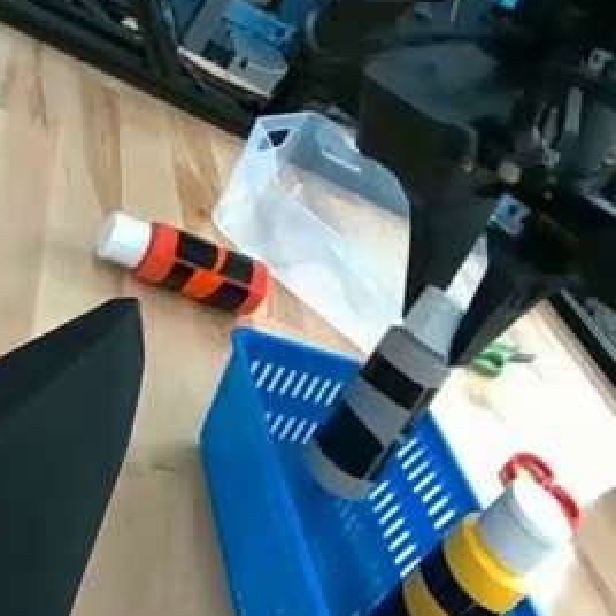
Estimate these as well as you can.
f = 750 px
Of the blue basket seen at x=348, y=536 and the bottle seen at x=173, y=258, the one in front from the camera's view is the blue basket.
